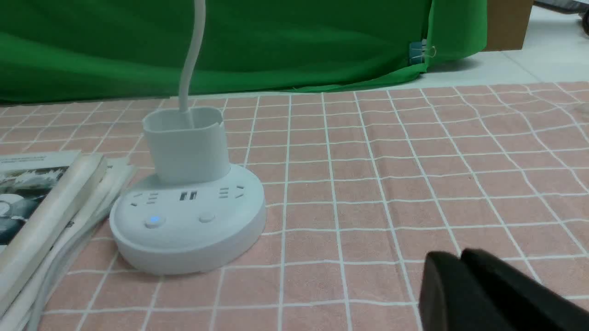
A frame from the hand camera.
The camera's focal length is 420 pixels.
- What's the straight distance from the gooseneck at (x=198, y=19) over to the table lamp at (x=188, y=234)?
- 169mm
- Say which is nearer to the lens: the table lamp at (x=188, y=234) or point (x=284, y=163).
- the table lamp at (x=188, y=234)
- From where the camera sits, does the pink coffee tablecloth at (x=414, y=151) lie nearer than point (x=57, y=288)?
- no
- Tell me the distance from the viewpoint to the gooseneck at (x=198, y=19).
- 321mm
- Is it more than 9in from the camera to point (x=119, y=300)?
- yes
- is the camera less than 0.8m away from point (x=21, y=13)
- yes
